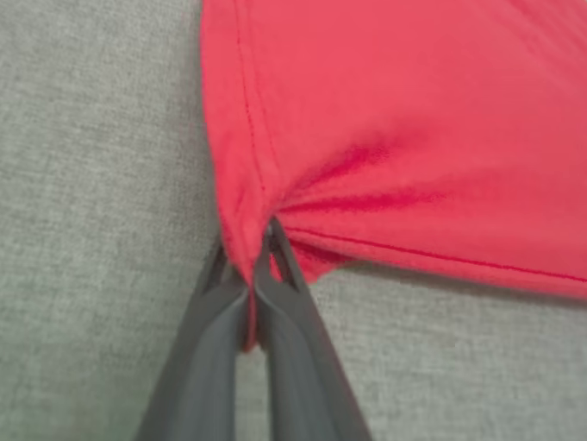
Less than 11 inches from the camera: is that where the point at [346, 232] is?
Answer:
Yes
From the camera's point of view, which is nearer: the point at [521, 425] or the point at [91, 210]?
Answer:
The point at [91, 210]
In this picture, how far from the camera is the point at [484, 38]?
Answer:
8.9 inches
